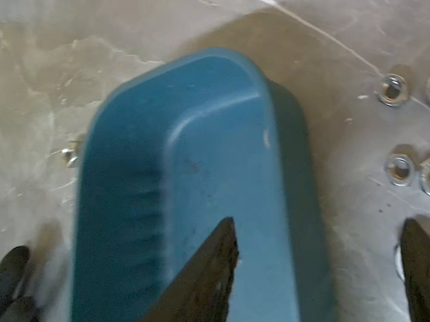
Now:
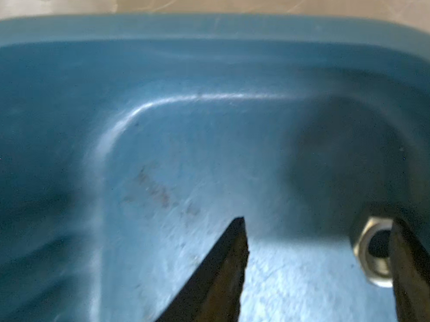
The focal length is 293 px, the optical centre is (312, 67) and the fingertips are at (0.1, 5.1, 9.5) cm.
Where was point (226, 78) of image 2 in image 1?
[211, 100]
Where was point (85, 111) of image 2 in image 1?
[161, 131]
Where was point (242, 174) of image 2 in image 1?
[226, 148]
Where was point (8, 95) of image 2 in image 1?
[126, 118]
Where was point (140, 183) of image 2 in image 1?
[185, 164]
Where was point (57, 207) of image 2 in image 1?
[153, 176]
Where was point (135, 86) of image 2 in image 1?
[178, 115]
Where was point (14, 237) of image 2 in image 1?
[134, 183]
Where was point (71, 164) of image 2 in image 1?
[157, 157]
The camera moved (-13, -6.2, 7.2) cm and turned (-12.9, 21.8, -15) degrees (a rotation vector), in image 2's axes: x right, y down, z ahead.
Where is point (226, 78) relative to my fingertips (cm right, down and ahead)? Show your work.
In image 1: (211, 100)
Lens distortion: small
Corrected for the turn = (211, 100) rotated by (12.9, -21.8, 15) degrees = (60, -19)
Parallax in x = 60 - 226 = -166 px
Pixels from centre = 60 - 312 = -252 px
Depth = (focal length * move right - pixels from centre * move ahead) / parallax = (293 * (-13) - (-252) * 7.2) / (-166) = (-3809 - (-1814.4)) / (-166) = -1994.6 / (-166) = 12.0 cm
Right of the camera = (x - centre x) * depth / focal length = (226 - 312) * 12.0 / 293 = -3.5 cm
Down from the camera = (y - centre y) * depth / focal length = (78 - 67) * 12.0 / 293 = 0.5 cm
From the fingertips = (right, down, depth) - fingertips = (-3.5, 0.5, 12.0) - (0.1, 5.1, 9.5) = (-3.6, -4.6, 2.5) cm
Between the fingers? no
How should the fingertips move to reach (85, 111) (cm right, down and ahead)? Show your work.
In image 1: (161, 131)
Lens distortion: small
Corrected for the turn = (161, 131) rotated by (12.9, -21.8, 15) degrees = (-29, 1)
Parallax in x = -29 - 85 = -114 px
Pixels from centre = -29 - 312 = -341 px
Depth = (focal length * move right - pixels from centre * move ahead) / parallax = (293 * (-13) - (-341) * 7.2) / (-114) = (-3809 - (-2455.2)) / (-114) = -1353.8 / (-114) = 11.9 cm
Right of the camera = (x - centre x) * depth / focal length = (85 - 312) * 11.9 / 293 = -9.2 cm
Down from the camera = (y - centre y) * depth / focal length = (111 - 67) * 11.9 / 293 = 1.8 cm
From the fingertips = (right, down, depth) - fingertips = (-9.2, 1.8, 11.9) - (0.1, 5.1, 9.5) = (-9.3, -3.3, 2.4) cm
Between the fingers? no
